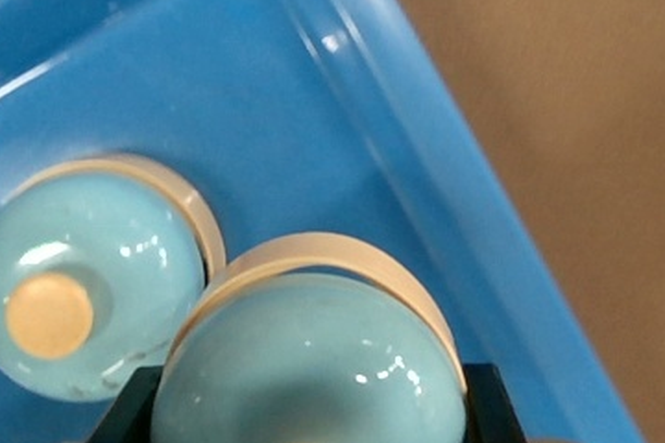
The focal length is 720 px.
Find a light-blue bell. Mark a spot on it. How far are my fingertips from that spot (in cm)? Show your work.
Where the fingertips would meet: at (315, 394), depth: about 16.4 cm
Light-blue bell: at (89, 268), depth: about 16.8 cm
Ahead = object depth - fingertip depth = 16.8 - 16.4 = 0.4 cm
Right of the fingertips: about -5.4 cm
Down from the fingertips: about -2.8 cm
Distance = sqrt(ahead^2 + right^2 + down^2) = sqrt(0.4^2 + (-5.4)^2 + (-2.8)^2) = 6.1 cm
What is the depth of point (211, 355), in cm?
12.7
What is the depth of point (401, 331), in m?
0.13
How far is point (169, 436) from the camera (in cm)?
12.7
